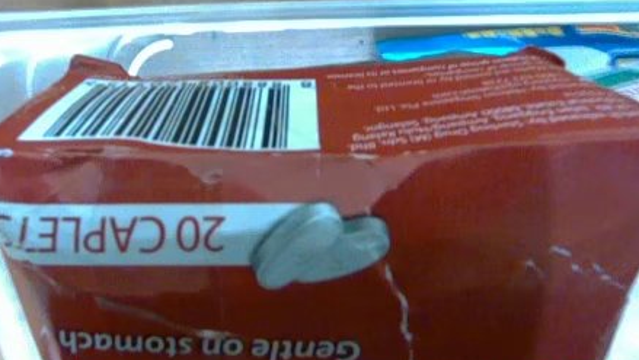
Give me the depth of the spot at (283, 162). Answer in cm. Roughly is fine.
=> Its depth is about 5 cm.
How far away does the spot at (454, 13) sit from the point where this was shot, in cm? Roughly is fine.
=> Approximately 21 cm.
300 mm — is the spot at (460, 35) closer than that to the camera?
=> Yes
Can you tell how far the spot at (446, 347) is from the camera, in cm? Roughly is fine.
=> It's about 6 cm away.
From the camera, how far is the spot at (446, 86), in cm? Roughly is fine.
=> About 7 cm.
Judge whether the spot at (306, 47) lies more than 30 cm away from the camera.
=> No
